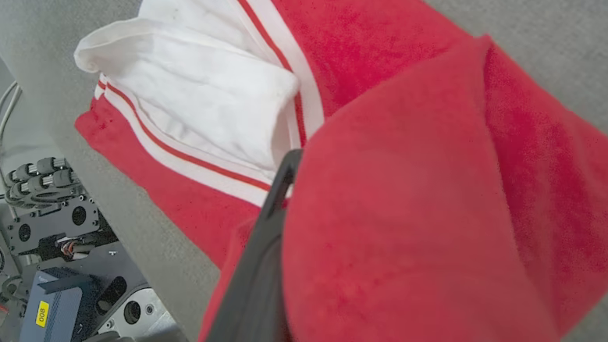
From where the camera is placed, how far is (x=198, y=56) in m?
0.17

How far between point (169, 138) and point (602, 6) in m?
0.21

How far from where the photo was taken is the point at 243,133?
6.76 inches

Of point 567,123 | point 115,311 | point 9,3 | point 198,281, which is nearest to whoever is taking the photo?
point 567,123

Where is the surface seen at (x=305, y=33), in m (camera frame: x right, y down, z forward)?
(0.001, -0.064, 0.173)

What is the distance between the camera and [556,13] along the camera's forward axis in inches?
5.98

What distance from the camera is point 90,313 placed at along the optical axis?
20.35 inches

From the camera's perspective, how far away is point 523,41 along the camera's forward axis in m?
0.15

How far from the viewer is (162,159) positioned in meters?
0.21

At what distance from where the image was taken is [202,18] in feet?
0.59

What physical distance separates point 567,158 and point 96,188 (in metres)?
0.27

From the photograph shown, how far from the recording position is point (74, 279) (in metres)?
0.51

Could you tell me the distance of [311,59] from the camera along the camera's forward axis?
16.9 centimetres

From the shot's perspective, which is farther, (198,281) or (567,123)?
(198,281)

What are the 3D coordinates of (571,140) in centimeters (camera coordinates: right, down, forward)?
(10.1, -1.2, 14.0)

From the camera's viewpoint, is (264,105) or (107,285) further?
(107,285)

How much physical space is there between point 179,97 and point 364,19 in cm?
9.5

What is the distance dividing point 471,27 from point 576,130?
0.06 metres

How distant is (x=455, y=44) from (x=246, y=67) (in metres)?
0.09

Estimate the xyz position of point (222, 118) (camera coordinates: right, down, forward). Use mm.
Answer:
(-38, -25, 175)

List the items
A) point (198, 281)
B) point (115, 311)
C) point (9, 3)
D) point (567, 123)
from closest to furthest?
point (567, 123) → point (198, 281) → point (9, 3) → point (115, 311)

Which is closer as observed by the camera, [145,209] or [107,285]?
[145,209]

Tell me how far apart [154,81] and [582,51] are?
19.2 cm
